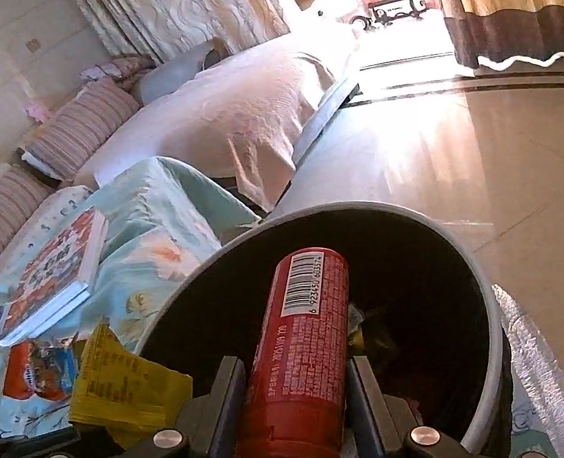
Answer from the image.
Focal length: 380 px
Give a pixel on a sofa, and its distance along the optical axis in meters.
(223, 114), 1.1 m

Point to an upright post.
I'd need a view that shows the upright post, and this one doesn't.

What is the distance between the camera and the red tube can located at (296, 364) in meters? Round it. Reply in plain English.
Somewhere near 0.1 m.

